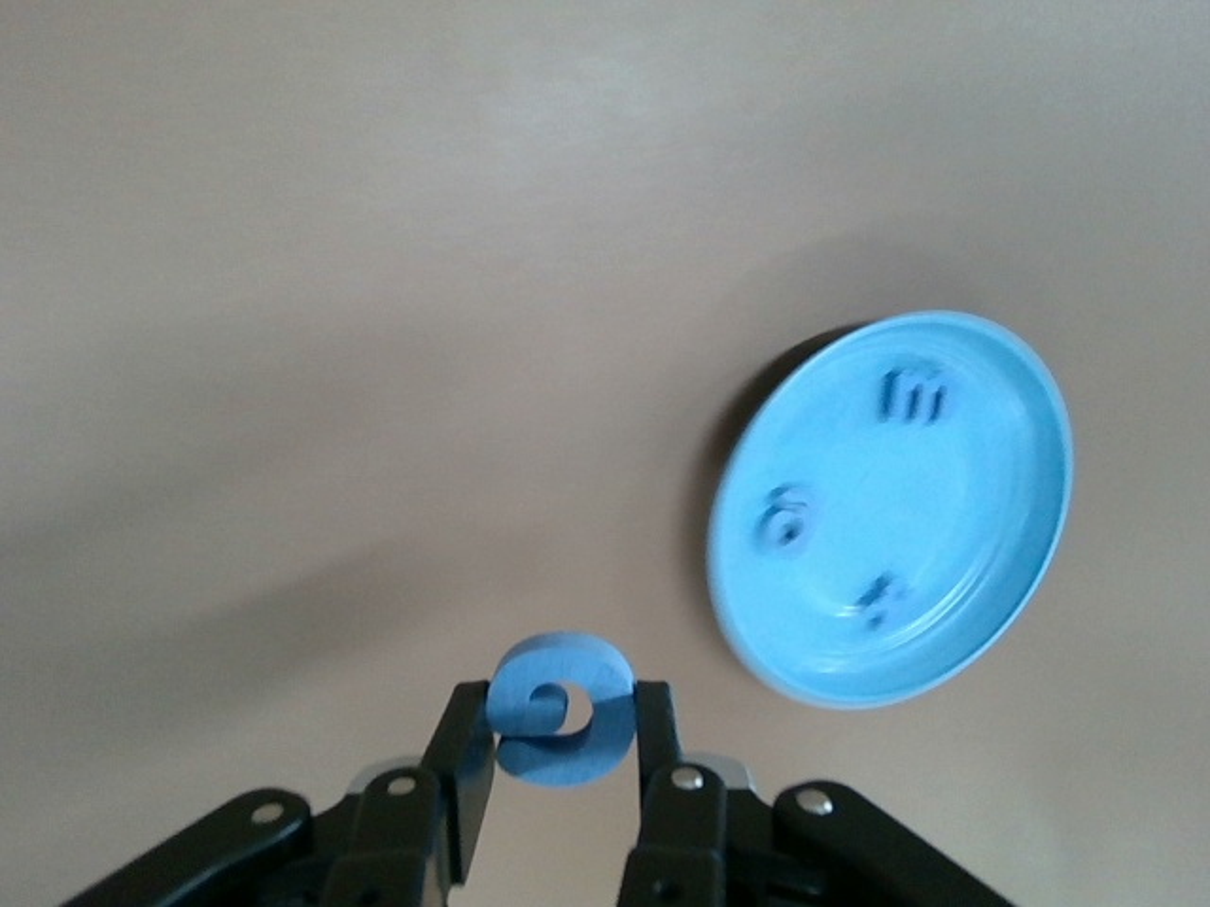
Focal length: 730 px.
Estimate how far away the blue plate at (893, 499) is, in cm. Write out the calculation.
True size ~ 19.8 cm
Edges: (796, 696), (985, 319)
Apparent size = sqrt((985 - 796)**2 + (696 - 319)**2) = 422 px
Distance from the camera = focal length * true size / apparent size = 730 * 19.8 / 422 = 34.3 cm
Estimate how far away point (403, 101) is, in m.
0.265
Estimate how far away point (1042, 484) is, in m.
0.375
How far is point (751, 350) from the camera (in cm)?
32.9
